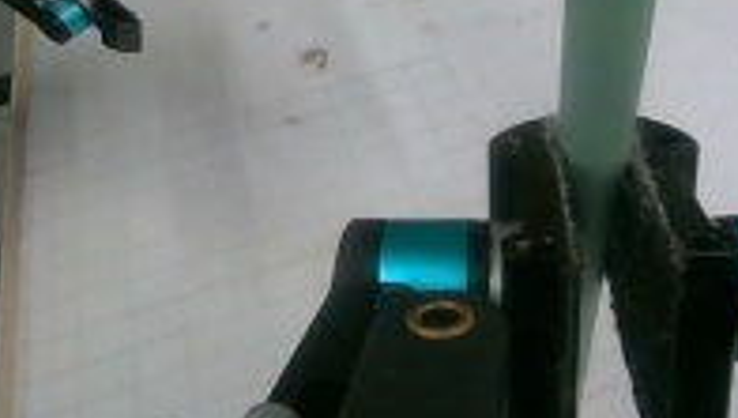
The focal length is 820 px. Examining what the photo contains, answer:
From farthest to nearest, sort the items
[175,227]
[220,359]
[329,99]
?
1. [329,99]
2. [175,227]
3. [220,359]

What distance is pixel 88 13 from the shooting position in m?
0.343

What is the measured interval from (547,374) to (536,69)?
401 mm

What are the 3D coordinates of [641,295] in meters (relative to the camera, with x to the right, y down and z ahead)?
(0.030, 0.010, 0.088)

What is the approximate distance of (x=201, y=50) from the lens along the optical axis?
1.732 ft

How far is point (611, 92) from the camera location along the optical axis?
3.54 inches

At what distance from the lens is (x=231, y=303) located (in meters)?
0.396

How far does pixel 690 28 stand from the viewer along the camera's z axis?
1.526 feet

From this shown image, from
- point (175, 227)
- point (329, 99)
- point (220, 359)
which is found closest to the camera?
point (220, 359)

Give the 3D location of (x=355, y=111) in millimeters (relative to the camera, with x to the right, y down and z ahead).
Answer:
(-6, -56, 467)

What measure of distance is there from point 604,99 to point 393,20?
17.33 inches

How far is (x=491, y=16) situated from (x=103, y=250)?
0.258 metres

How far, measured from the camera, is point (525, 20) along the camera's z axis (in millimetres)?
496

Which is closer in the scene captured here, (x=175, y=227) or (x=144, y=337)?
(x=144, y=337)

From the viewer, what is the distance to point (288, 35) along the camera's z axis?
0.523 m

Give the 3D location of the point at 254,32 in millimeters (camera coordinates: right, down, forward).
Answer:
(-71, -113, 533)

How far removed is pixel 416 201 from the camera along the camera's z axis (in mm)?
416

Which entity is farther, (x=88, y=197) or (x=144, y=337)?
(x=88, y=197)

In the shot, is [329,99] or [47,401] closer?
[47,401]

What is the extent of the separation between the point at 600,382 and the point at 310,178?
0.185 m

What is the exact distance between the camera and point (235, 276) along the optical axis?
405 millimetres

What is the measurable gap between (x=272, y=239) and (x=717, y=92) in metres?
0.250

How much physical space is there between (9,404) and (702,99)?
36.5 cm
